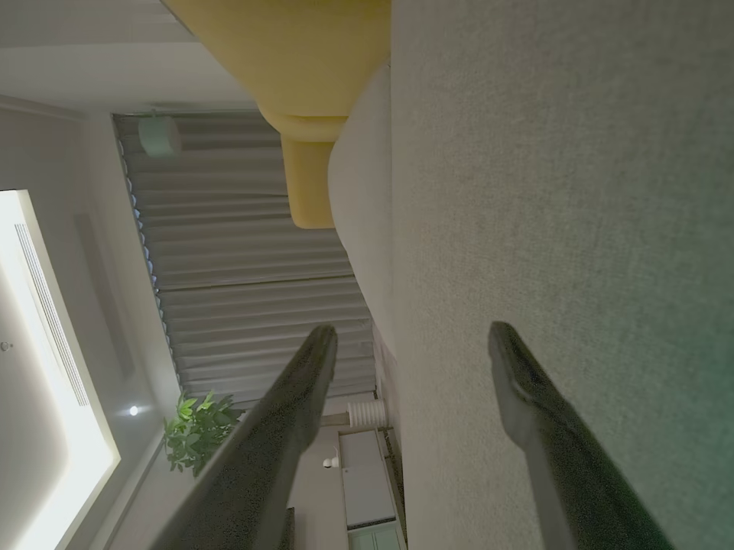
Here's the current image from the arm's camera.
How far off is the plant at pixel (196,431) from whoever took this picture (m)?
Answer:
3.20 m
How far does the camera sit from the spot at pixel (352,392) (m)?
Answer:
4.31 m
Camera distance of the spot at pixel (160,149) (m)?
Answer:
3.04 m
From where this photo was taken, how far away is the spot at pixel (359,336) (m)?
Answer:
4.16 m
